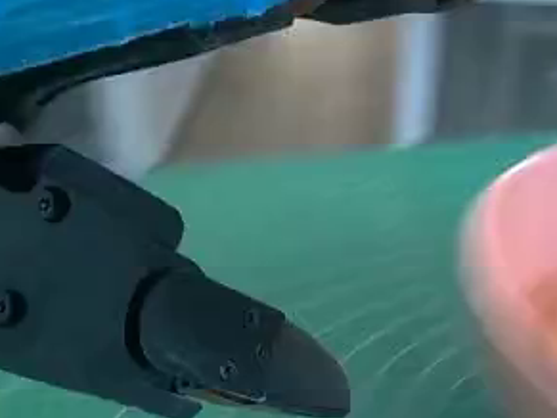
From the viewpoint of this photo, point (500,121) is 144 centimetres away.
Point (556,177) sits 33 centimetres from the camera.
Seen from the camera, point (221,328) lies at a depth of 10 centimetres.
For point (25,394) versus point (255,361), closer to the camera is point (255,361).
Between point (517,75) and point (152,378), the greater distance from the camera belongs to point (517,75).
